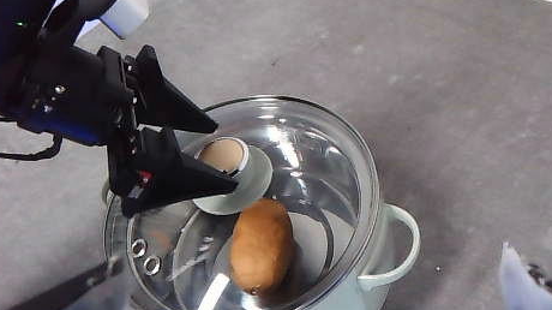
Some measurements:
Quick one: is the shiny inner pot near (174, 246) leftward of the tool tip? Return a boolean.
True

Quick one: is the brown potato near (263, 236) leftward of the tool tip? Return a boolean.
True

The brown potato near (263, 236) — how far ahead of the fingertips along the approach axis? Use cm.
Approx. 30.6 cm

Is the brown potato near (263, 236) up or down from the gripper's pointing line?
Down

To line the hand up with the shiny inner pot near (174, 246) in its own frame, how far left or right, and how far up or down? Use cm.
Left 14.4 cm and down 19.9 cm

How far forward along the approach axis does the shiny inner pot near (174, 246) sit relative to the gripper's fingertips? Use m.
Approx. 0.364 m

